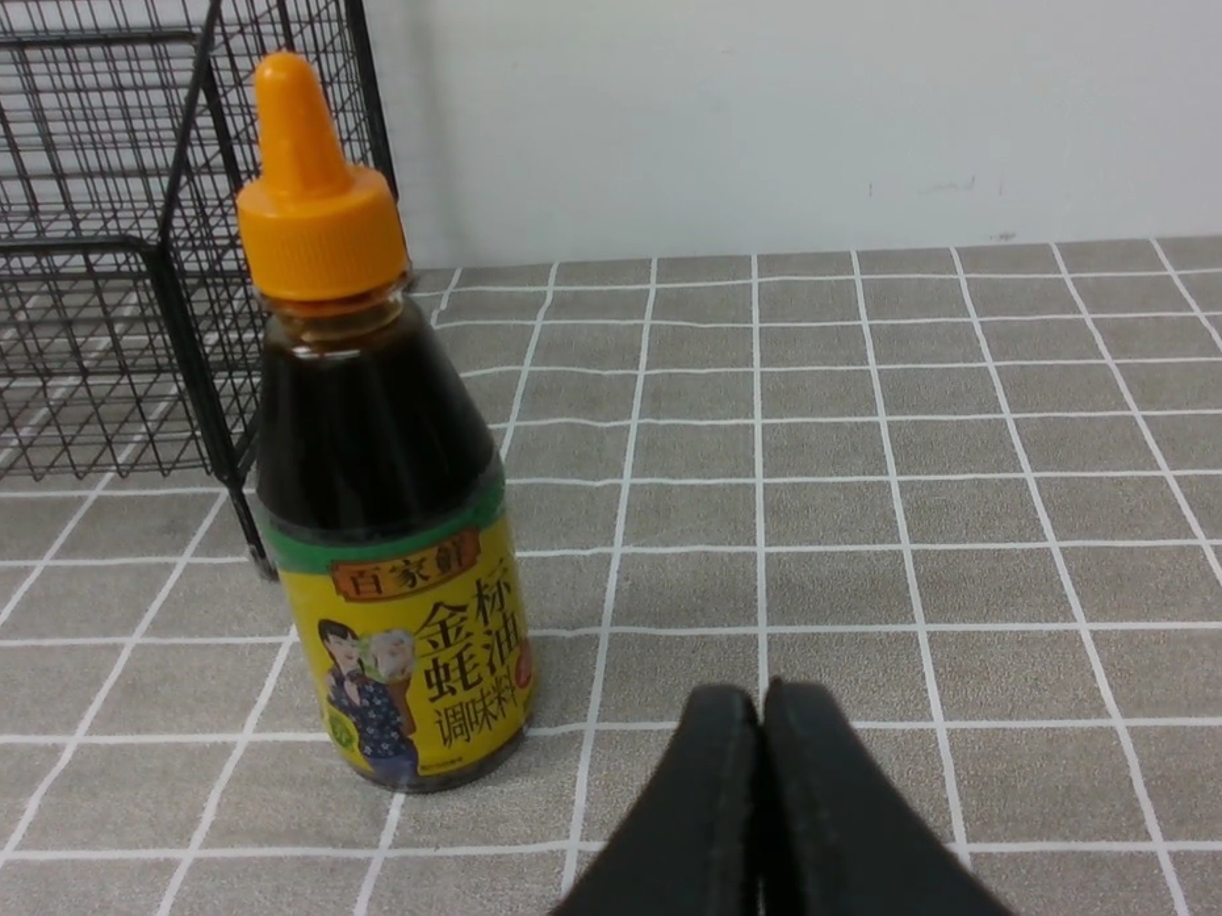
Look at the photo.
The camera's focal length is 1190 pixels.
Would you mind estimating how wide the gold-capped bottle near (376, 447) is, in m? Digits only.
0.048

